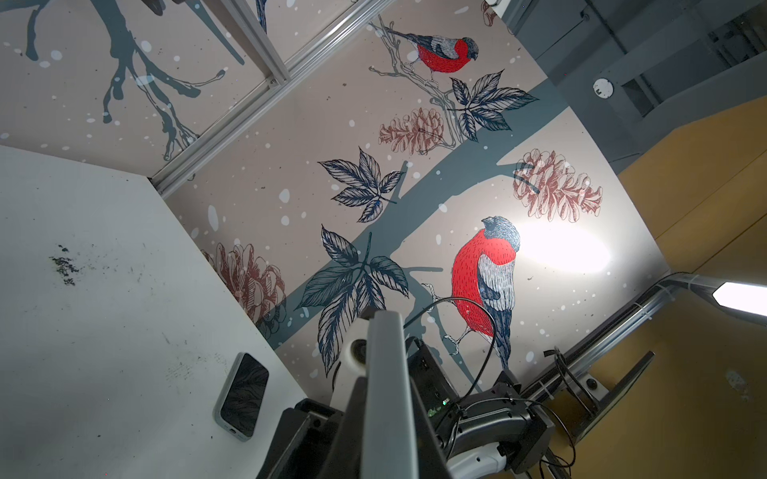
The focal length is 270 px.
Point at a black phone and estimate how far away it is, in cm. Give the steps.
Position in the image: (238, 406)
Opposite edges: (231, 432), (252, 356)
Apparent span = sqrt((252 - 231)^2 + (432 - 356)^2) = 79 px
Actual span: about 14.1 cm
Distance from the camera = focal length * actual span / apparent span = 270 * 14.1 / 79 = 48.2 cm
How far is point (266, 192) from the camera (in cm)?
71.7
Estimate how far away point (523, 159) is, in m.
0.68
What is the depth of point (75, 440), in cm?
28.5
